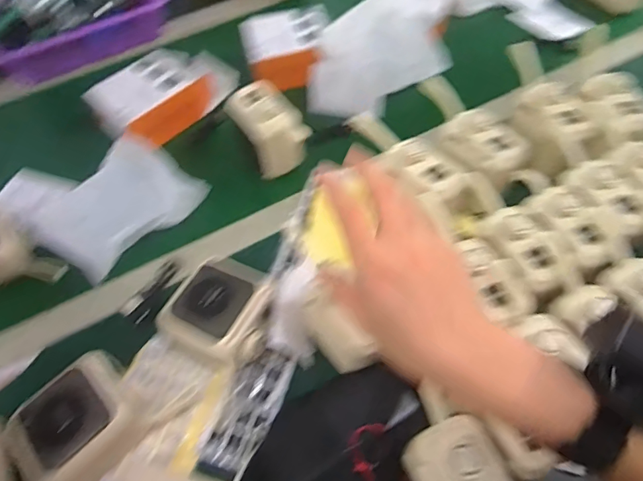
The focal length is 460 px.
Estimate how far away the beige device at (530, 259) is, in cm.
43.3
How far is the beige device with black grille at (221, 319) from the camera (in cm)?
46.3
